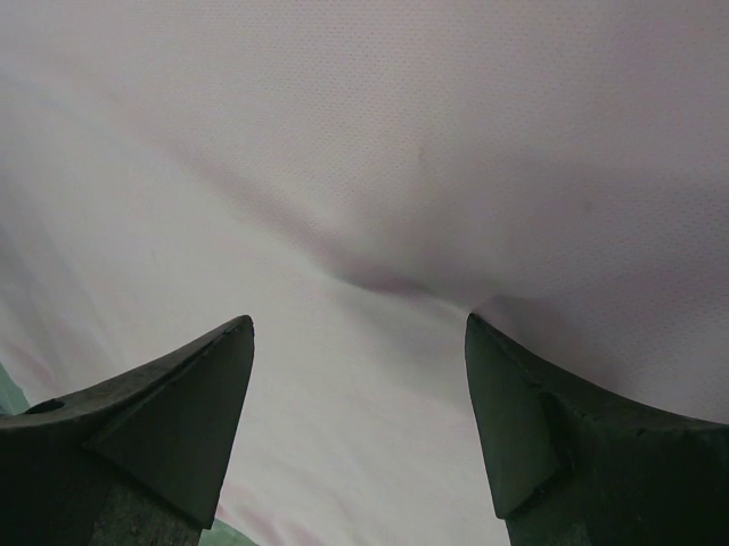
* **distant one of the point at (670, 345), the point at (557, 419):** point at (670, 345)
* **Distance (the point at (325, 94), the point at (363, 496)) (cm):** 20
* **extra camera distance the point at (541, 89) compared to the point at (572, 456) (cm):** 4
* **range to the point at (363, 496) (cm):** 23
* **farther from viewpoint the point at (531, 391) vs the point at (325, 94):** point at (325, 94)
